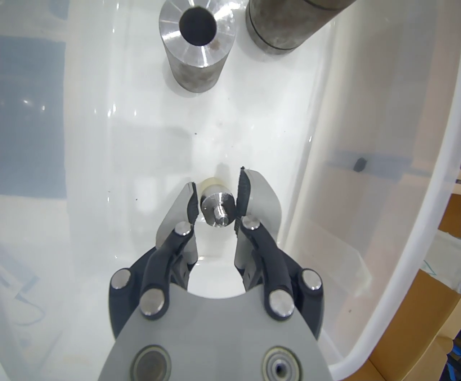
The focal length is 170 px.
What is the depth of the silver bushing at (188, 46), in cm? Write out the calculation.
Physical span ≈ 3.4 cm
Endpoints: (164, 46), (232, 46)
Apparent span = 232 - 164 = 68 px
Distance = focal length × physical span / apparent span = 170 × 3.4 / 68 = 8.5 cm
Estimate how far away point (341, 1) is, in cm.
7.3
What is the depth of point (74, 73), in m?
0.117
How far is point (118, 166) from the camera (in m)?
0.139
